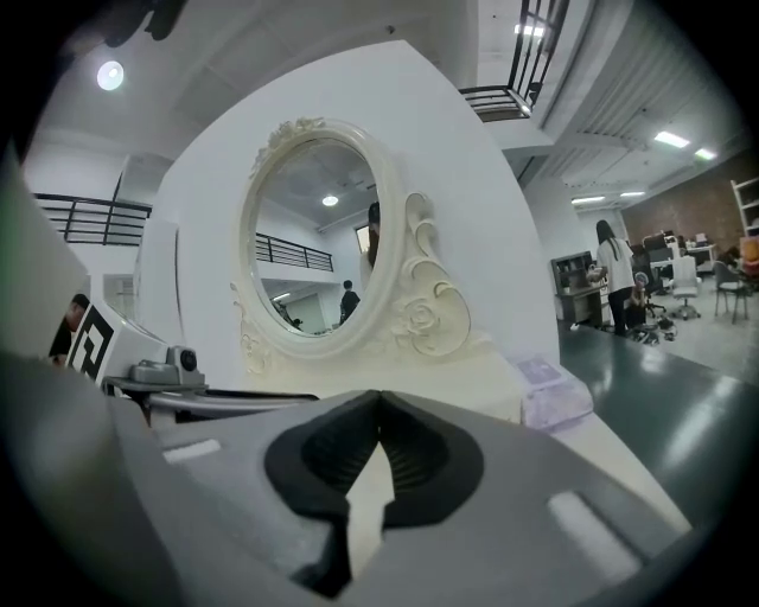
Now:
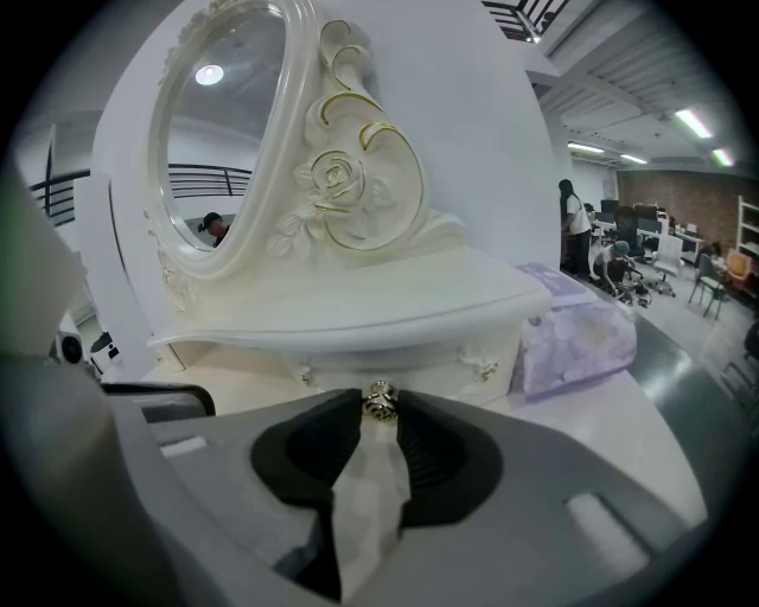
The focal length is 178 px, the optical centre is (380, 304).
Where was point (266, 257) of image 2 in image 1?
[362, 353]
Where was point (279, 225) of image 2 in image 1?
[377, 335]
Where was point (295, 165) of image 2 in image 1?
[392, 300]
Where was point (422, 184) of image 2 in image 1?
[470, 320]
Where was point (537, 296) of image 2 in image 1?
[524, 388]
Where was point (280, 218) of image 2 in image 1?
[378, 330]
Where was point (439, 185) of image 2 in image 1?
[478, 316]
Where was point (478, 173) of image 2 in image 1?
[500, 305]
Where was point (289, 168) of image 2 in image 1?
[388, 302]
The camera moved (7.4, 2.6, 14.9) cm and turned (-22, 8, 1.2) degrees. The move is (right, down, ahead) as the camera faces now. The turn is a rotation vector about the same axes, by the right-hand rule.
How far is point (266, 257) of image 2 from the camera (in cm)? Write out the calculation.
In image 1: (362, 353)
Lens distortion: too large to triangulate
Depth ≈ 22.8 cm
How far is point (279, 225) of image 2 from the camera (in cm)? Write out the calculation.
In image 1: (377, 335)
Lens distortion: too large to triangulate
Depth ≈ 20.4 cm
